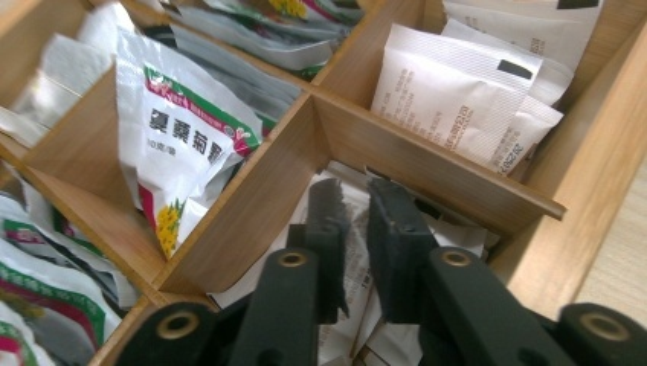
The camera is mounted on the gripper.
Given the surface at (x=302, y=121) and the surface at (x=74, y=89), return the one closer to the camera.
surface at (x=302, y=121)

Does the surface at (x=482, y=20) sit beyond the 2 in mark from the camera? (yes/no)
yes

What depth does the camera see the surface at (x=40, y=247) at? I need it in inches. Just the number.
4.2

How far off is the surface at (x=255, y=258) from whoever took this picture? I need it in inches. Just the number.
4.6

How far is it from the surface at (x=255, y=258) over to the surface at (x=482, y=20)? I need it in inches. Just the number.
4.6

